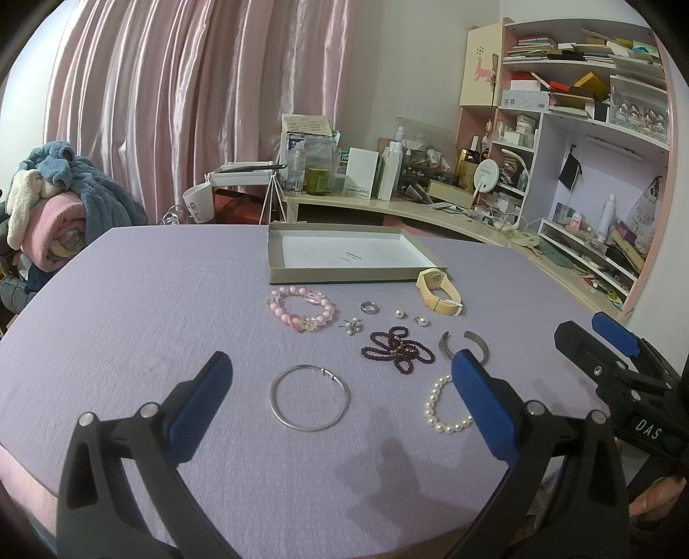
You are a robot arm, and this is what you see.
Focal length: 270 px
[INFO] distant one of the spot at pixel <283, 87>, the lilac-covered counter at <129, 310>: The spot at pixel <283, 87>
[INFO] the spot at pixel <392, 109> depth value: 43.0 inches
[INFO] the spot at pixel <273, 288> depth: 14.2 inches
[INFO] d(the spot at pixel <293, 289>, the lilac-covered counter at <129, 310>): 9.2 inches
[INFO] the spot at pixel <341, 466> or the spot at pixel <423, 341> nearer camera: The spot at pixel <341, 466>
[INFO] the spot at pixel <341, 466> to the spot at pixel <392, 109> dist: 54.4 inches
